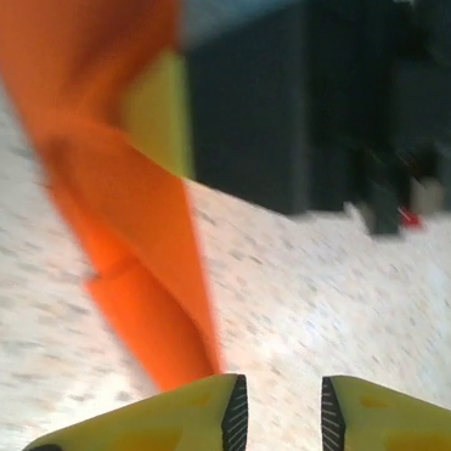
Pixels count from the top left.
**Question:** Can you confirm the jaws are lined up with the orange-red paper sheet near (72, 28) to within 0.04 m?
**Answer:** no

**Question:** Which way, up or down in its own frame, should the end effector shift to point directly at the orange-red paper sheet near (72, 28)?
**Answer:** up

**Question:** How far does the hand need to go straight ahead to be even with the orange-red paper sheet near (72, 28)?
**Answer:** 0.094 m

